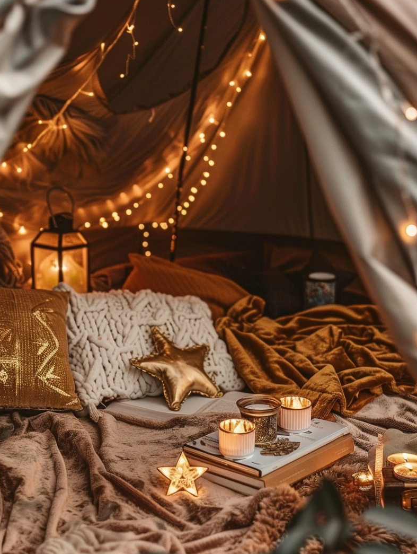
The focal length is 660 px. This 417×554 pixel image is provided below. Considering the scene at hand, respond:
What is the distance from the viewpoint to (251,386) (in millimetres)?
1983

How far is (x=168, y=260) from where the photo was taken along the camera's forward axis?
2.66 meters

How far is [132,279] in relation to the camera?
94.0 inches

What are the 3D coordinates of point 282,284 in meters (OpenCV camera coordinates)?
(0.29, 0.03, 2.57)

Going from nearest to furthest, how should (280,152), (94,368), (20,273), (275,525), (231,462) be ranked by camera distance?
(275,525) → (231,462) → (94,368) → (20,273) → (280,152)

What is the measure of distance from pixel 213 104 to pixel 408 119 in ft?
5.56

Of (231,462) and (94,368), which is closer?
(231,462)

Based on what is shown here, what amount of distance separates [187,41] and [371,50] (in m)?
1.38

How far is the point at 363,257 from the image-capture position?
92 cm

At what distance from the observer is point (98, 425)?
1.69 metres

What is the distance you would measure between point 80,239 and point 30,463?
3.28 ft

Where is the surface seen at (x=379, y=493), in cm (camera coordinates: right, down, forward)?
(32, 41, 124)

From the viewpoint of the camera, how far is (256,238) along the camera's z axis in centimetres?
302

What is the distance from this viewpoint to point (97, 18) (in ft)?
6.08

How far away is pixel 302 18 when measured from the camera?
94 centimetres

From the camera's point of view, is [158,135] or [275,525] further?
[158,135]

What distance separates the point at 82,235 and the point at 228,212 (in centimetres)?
79

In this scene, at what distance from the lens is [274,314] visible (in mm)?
2490

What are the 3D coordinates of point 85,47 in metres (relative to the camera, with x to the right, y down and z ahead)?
(-0.35, -0.66, 1.89)

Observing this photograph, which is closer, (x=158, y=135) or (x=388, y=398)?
(x=388, y=398)

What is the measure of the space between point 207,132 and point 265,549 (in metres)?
1.89

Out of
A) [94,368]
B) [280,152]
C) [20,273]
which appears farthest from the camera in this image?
[280,152]

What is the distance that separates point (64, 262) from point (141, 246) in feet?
1.98
